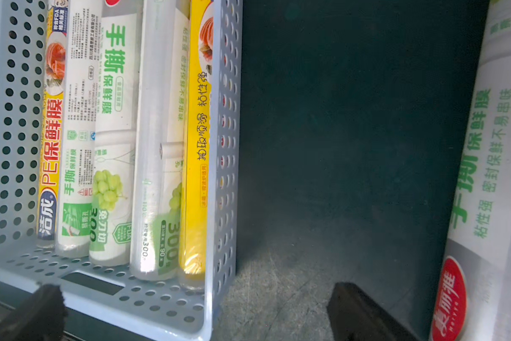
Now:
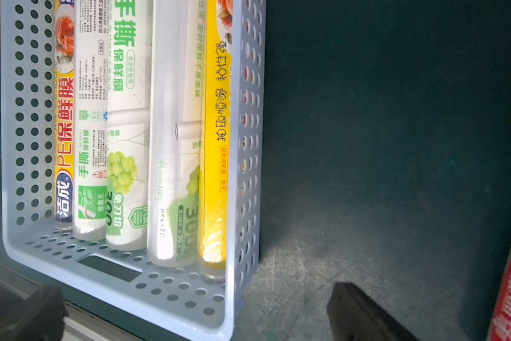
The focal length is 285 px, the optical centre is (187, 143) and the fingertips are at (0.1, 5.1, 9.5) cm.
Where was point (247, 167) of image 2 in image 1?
[225, 184]
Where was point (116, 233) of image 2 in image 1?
[99, 249]
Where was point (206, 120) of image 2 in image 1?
[188, 141]
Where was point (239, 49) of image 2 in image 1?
[217, 79]
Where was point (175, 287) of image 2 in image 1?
[157, 298]
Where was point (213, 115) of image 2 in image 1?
[195, 137]
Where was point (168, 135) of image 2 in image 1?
[153, 155]
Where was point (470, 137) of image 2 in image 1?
[410, 158]
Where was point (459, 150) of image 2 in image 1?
[402, 169]
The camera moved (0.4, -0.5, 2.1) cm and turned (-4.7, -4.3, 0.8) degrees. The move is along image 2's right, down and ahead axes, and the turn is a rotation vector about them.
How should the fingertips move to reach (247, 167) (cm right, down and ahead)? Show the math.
In image 1: (225, 184)
Lens distortion: small
With the camera's turn undone = (225, 184) rotated by (4.7, 4.3, -0.8) degrees = (247, 160)
Shift in y = 160 - 167 = -7 px, too small to triangulate
Estimated depth ≈ 19.9 cm
Right of the camera = (x - centre x) * depth / focal length = (247 - 187) * 19.9 / 285 = 4.2 cm
Down from the camera = (y - centre y) * depth / focal length = (167 - 143) * 19.9 / 285 = 1.7 cm
From the fingertips = (right, down, depth) - fingertips = (4.2, 1.7, 19.9) - (0.1, 5.1, 9.5) = (4.1, -3.4, 10.4) cm
If I closed now, would that point be between the fingertips? no
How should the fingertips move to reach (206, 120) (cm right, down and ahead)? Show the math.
In image 1: (188, 141)
Lens distortion: small
With the camera's turn undone = (188, 141) rotated by (4.7, 4.3, -0.8) degrees = (209, 117)
Shift in x = 209 - 206 = 3 px, too small to triangulate
Estimated depth ≈ 21.9 cm
Right of the camera = (x - centre x) * depth / focal length = (206 - 187) * 21.9 / 285 = 1.5 cm
Down from the camera = (y - centre y) * depth / focal length = (120 - 143) * 21.9 / 285 = -1.8 cm
From the fingertips = (right, down, depth) - fingertips = (1.5, -1.8, 21.9) - (0.1, 5.1, 9.5) = (1.4, -6.9, 12.4) cm
If I closed now, would that point be between the fingertips? no
